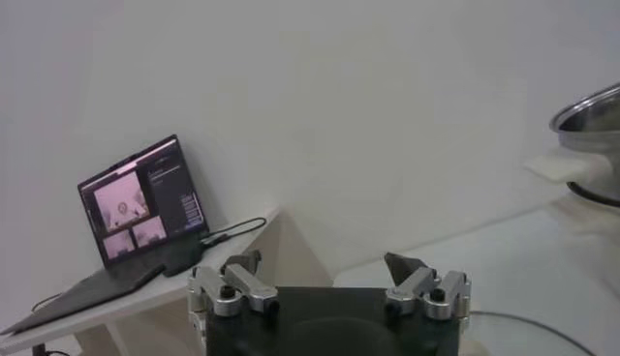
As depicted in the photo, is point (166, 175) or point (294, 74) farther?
point (166, 175)

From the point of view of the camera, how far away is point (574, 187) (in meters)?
0.352

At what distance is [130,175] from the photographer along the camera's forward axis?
0.850 metres

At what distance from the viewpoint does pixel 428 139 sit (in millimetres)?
659

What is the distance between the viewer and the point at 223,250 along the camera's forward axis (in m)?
0.580

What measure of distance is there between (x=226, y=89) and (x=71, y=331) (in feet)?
1.834

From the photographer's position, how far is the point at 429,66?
630 mm

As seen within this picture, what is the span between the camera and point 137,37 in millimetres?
783

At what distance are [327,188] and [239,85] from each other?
1.034 ft

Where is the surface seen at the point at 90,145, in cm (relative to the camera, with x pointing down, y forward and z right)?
(-9.5, 88.6, -62.1)

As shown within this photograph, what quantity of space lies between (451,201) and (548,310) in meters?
0.295

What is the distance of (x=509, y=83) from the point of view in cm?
60.0

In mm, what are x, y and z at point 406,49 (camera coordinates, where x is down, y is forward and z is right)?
(-259, 634, 189)

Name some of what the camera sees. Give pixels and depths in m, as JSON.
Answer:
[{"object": "open laptop", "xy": [145, 209], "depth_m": 0.844}]

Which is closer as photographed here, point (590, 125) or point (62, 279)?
point (590, 125)

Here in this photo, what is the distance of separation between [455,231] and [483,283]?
7.45 inches

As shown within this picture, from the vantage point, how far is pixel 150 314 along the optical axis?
937 millimetres
